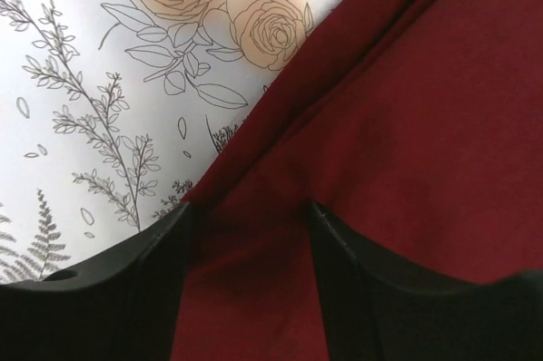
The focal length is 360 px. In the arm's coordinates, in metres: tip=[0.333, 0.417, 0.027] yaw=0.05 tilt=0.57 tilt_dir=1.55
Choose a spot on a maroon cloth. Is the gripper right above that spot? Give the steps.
Maroon cloth: at (402, 121)
Where the gripper would land: (249, 210)
Offset right in the image ≈ 0.057 m
Offset up in the image ≈ 0.038 m
Image right, in the arm's axes = (cos(yaw), sin(yaw)) = (cos(0.05), sin(0.05)) = (0.999, 0.050)
Image up, in the arm's axes = (-sin(yaw), cos(yaw)) = (-0.050, 0.999)
Move = offset right * image right + offset up * image up = 0.057 * (0.999, 0.050) + 0.038 * (-0.050, 0.999) = (0.055, 0.041) m
Goal = tip + move = (0.333, 0.417) + (0.055, 0.041) = (0.388, 0.458) m
Length of the move = sqrt(0.055^2 + 0.041^2) = 0.069 m
Lined up (within 0.02 m)? 0.069 >= 0.02, so no
